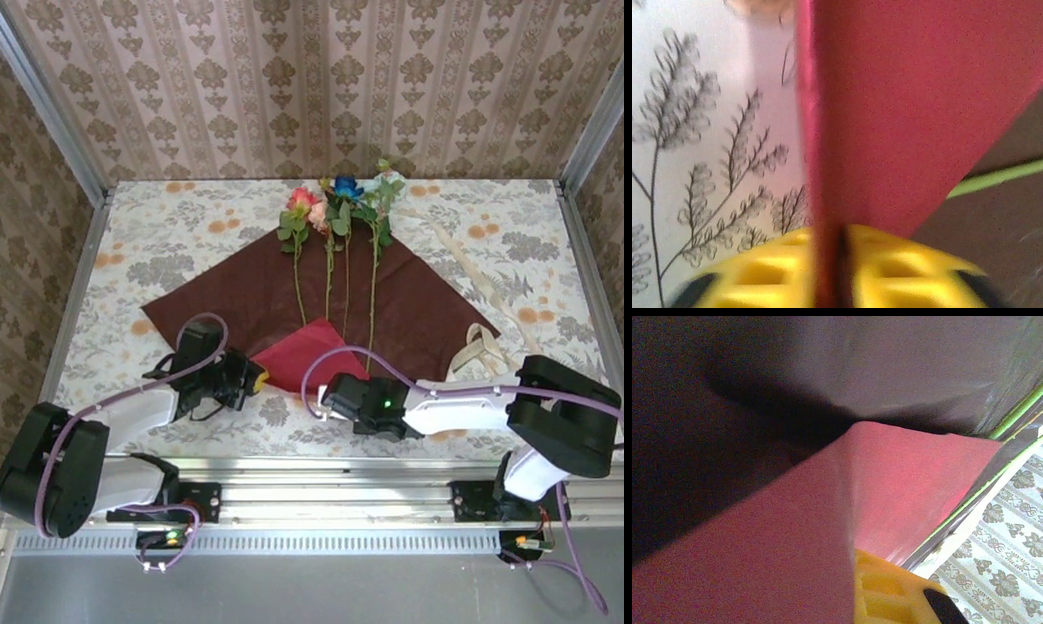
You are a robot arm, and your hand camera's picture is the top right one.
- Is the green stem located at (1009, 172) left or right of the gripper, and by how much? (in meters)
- My estimate is 0.093 meters to the right.
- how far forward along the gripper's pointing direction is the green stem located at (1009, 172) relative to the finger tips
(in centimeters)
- Around 5.7 centimeters forward.
